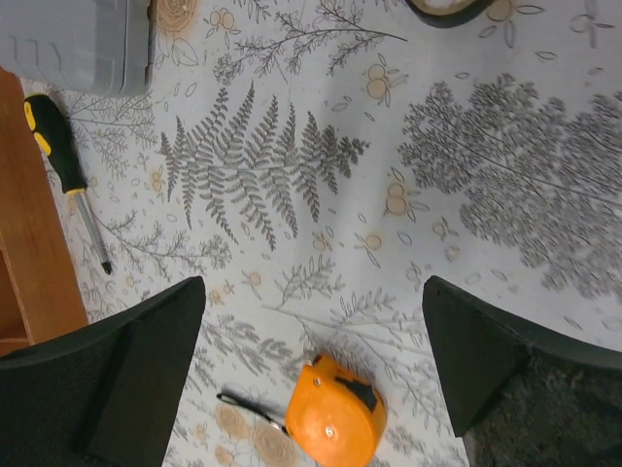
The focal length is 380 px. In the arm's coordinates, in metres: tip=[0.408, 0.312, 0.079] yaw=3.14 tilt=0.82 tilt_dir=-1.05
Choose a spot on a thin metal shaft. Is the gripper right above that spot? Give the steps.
Thin metal shaft: pixel (81, 199)
Where the gripper would land: (375, 250)
Gap right in the picture ~ -0.257 m
Gap up in the picture ~ 0.020 m
Picture right, in the arm's axes = (cos(yaw), sin(yaw)) = (cos(3.14), sin(3.14)) = (-1.000, 0.002)
Picture up, in the arm's axes = (-sin(yaw), cos(yaw)) = (-0.002, -1.000)
Move = gap right * picture right + gap up * picture up = -0.257 * (-1.000, 0.002) + 0.020 * (-0.002, -1.000) = (0.257, -0.021) m
New position = tip + move = (0.408, 0.312) + (0.257, -0.021) = (0.665, 0.291) m
Distance to move = sqrt(0.257**2 + (-0.021)**2) = 0.258 m
Lined up (within 0.02 m)? 0.258 >= 0.02, so no
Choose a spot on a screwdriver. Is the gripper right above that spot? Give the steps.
Screwdriver: pixel (49, 125)
Where the gripper would land: (375, 250)
Gap right in the picture ~ -0.267 m
Gap up in the picture ~ 0.080 m
Picture right, in the arm's axes = (cos(yaw), sin(yaw)) = (cos(3.14), sin(3.14)) = (-1.000, 0.002)
Picture up, in the arm's axes = (-sin(yaw), cos(yaw)) = (-0.002, -1.000)
Move = gap right * picture right + gap up * picture up = -0.267 * (-1.000, 0.002) + 0.080 * (-0.002, -1.000) = (0.267, -0.081) m
New position = tip + move = (0.408, 0.312) + (0.267, -0.081) = (0.675, 0.231) m
Distance to move = sqrt(0.267**2 + (-0.081)**2) = 0.279 m
Lined up (within 0.02 m)? 0.279 >= 0.02, so no
